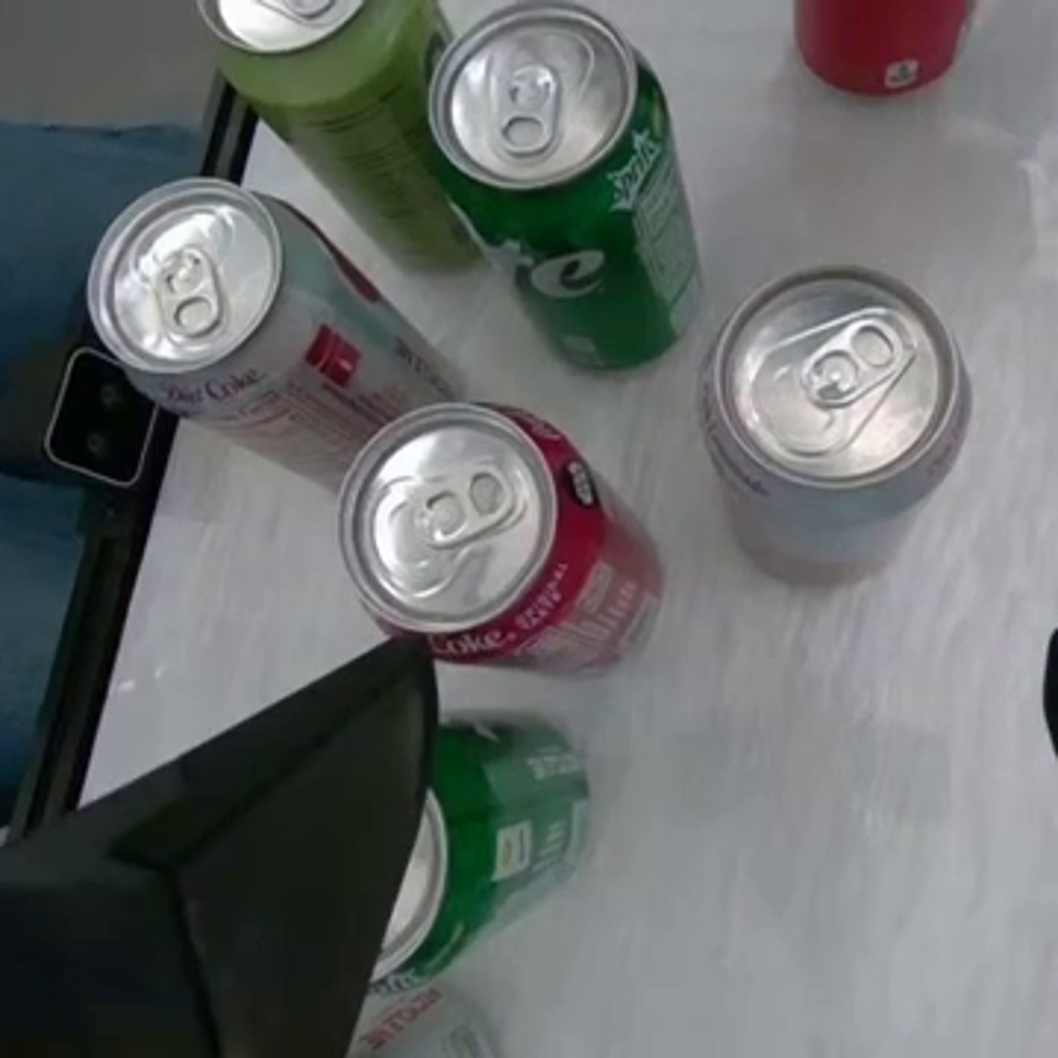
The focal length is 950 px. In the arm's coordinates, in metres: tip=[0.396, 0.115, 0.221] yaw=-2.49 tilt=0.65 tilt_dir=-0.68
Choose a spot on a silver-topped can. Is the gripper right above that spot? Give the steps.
Silver-topped can: at (833, 380)
Spot straight below the gripper: (807, 755)
Offset right in the picture ≈ 0.013 m
Offset up in the picture ≈ 0.079 m
Picture right, in the arm's axes = (cos(yaw), sin(yaw)) = (cos(-2.49), sin(-2.49)) = (-0.795, -0.606)
Picture up, in the arm's axes = (-sin(yaw), cos(yaw)) = (0.606, -0.795)
Move = offset right · picture right + offset up · picture up = 0.013 · (-0.795, -0.606) + 0.079 · (0.606, -0.795) = (0.038, -0.071) m
New position = tip + move = (0.396, 0.115) + (0.038, -0.071) = (0.434, 0.044) m
Distance to move = √(0.038² + (-0.071)²) = 0.081 m
Lined up (within 0.02 m)? 0.081 ≥ 0.02, so no
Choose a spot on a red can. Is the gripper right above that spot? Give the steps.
Red can: at (495, 545)
Spot straight below the gripper: (807, 755)
Offset right in the picture ≈ -0.067 m
Offset up in the picture ≈ 0.044 m
Picture right, in the arm's axes = (cos(yaw), sin(yaw)) = (cos(-2.49), sin(-2.49)) = (-0.795, -0.606)
Picture up, in the arm's axes = (-sin(yaw), cos(yaw)) = (0.606, -0.795)
Move = offset right · picture right + offset up · picture up = -0.067 · (-0.795, -0.606) + 0.044 · (0.606, -0.795) = (0.080, 0.006) m
New position = tip + move = (0.396, 0.115) + (0.080, 0.006) = (0.476, 0.121) m
Distance to move = √(0.080² + 0.006²) = 0.080 m
Lined up (within 0.02 m)? 0.080 ≥ 0.02, so no
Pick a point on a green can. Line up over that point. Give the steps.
Green can: at (553, 130)
Spot straight below the gripper: (807, 755)
Offset right in the picture ≈ -0.054 m
Offset up in the picture ≈ 0.150 m
Picture right, in the arm's axes = (cos(yaw), sin(yaw)) = (cos(-2.49), sin(-2.49)) = (-0.795, -0.606)
Picture up, in the arm's axes = (-sin(yaw), cos(yaw)) = (0.606, -0.795)
Move = offset right · picture right + offset up · picture up = -0.054 · (-0.795, -0.606) + 0.150 · (0.606, -0.795) = (0.134, -0.087) m
New position = tip + move = (0.396, 0.115) + (0.134, -0.087) = (0.530, 0.028) m
Distance to move = √(0.134² + (-0.087)²) = 0.160 m
Already lined up (within 0.02 m)? 0.160 ≥ 0.02, so no
